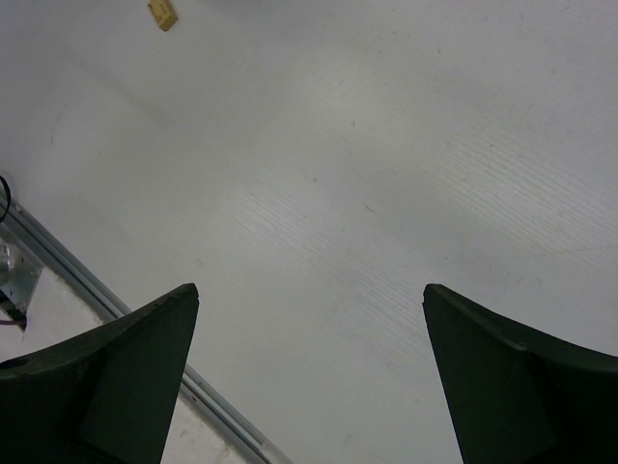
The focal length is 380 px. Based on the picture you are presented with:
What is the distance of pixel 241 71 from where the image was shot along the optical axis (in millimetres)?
398

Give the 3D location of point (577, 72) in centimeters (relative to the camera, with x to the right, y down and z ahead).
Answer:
(20.1, -12.3, 28.5)

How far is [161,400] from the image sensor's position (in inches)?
4.50

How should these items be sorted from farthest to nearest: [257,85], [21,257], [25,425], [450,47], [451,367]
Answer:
[21,257] → [257,85] → [450,47] → [451,367] → [25,425]

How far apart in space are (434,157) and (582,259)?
0.140m

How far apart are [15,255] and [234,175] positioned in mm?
390

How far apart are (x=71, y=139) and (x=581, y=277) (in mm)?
596

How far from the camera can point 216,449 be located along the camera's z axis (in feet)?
1.414

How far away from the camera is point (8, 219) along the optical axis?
0.562 meters

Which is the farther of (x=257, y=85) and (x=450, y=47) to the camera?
(x=257, y=85)

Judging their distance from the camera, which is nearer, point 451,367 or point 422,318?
point 451,367

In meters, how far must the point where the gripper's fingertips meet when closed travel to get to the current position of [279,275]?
0.249

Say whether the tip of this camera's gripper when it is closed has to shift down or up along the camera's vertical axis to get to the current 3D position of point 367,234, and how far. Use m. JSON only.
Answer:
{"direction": "up", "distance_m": 0.023}

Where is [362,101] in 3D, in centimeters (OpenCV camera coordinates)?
(4.5, -12.3, 35.0)

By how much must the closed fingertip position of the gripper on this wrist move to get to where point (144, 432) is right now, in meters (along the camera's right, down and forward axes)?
(-0.044, 0.031, -0.046)

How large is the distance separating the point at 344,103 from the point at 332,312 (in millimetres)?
201

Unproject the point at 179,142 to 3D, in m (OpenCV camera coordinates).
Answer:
(-0.155, -0.106, 0.435)

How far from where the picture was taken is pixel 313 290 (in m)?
0.381

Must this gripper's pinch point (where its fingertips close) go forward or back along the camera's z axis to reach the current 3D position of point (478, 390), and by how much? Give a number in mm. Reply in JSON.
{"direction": "back", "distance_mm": 47}

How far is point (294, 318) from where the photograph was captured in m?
0.391

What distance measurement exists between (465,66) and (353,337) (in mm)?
261

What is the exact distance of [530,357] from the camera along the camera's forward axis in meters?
0.077

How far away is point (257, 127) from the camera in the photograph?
15.52 inches

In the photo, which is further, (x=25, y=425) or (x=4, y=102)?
(x=4, y=102)

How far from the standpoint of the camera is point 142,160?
45.9cm

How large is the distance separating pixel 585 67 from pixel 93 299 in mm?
590

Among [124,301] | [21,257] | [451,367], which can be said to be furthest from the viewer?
[21,257]
